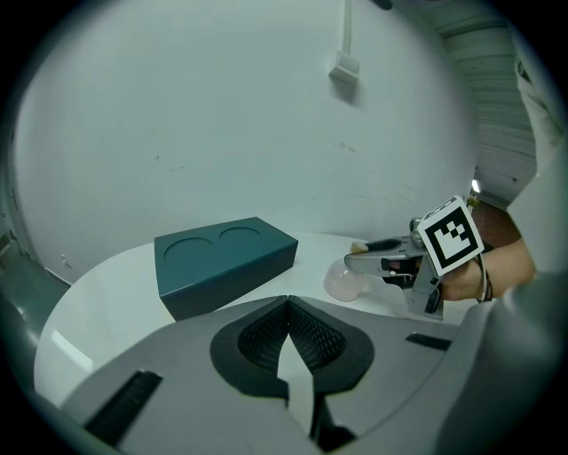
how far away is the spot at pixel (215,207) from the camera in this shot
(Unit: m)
0.39 metres

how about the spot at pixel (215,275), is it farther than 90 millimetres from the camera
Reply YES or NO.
YES

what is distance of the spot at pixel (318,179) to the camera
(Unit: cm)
42 centimetres

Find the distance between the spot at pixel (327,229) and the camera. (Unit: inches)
20 inches

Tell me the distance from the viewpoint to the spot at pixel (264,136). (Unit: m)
0.33 metres

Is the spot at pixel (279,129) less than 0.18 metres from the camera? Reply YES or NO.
NO

